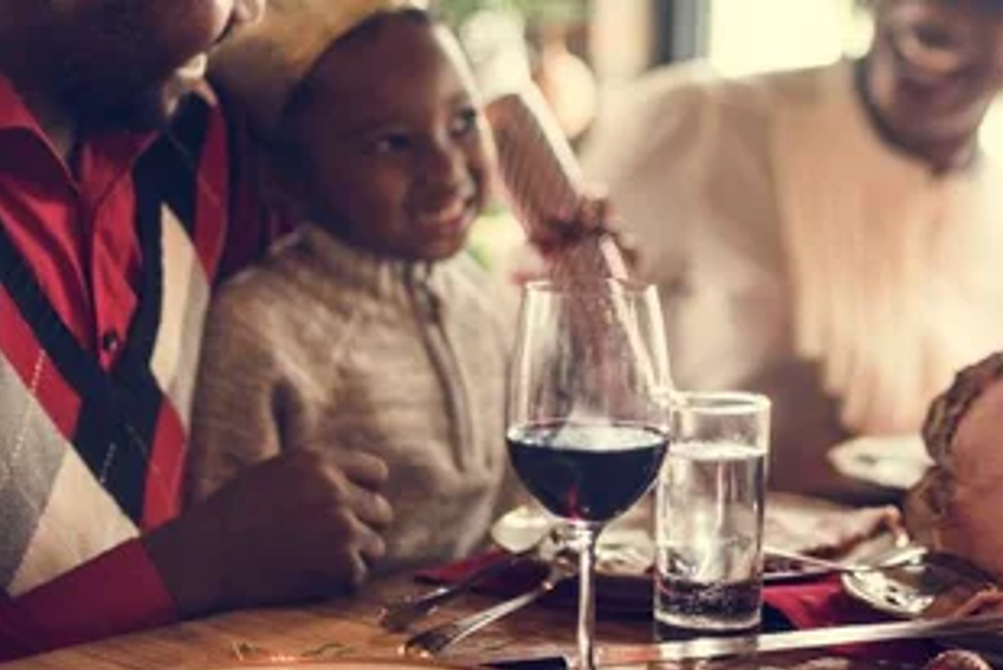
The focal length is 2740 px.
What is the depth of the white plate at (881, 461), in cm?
233.4
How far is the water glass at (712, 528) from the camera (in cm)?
170.4
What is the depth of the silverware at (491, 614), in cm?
162.3
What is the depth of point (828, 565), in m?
1.836
